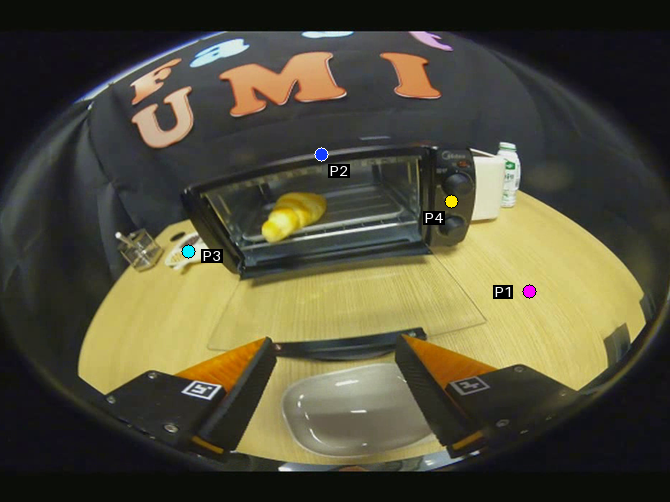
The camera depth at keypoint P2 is 23.8 centimetres.
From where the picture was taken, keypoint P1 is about 25.6 centimetres away.
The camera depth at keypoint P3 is 48.9 centimetres.
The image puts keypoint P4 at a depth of 25.9 centimetres.
